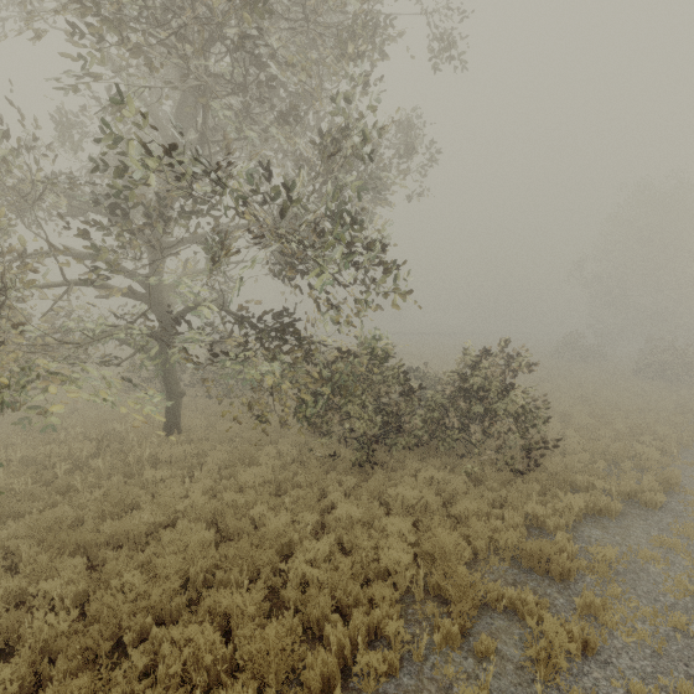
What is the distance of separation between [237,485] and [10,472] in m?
4.96

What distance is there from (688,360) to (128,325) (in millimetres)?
32878

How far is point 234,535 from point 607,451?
1227 centimetres

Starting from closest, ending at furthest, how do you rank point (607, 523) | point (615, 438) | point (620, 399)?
point (607, 523) → point (615, 438) → point (620, 399)

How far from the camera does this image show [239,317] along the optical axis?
401 inches

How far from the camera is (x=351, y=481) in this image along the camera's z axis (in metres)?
9.86

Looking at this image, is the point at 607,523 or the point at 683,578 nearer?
the point at 683,578

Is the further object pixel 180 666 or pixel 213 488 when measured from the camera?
pixel 213 488

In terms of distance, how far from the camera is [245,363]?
895 centimetres

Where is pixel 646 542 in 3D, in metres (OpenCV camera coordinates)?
(6.22, 4.06, 8.02)

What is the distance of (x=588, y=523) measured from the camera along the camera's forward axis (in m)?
8.66

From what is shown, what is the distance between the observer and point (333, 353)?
10.2m

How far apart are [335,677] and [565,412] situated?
16.4 meters

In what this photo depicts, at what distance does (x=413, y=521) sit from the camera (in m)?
8.36

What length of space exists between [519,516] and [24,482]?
1037 cm

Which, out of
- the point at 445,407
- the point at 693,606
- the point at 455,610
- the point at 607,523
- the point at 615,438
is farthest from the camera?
the point at 615,438

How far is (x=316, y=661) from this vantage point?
4.82m

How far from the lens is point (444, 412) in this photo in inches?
480

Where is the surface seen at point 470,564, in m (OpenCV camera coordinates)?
(2.27, 3.99, 7.22)

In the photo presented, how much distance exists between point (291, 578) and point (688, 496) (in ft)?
34.8

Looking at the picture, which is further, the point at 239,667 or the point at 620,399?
the point at 620,399

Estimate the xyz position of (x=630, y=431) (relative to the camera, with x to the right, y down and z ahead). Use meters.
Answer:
(10.65, 3.20, 14.51)
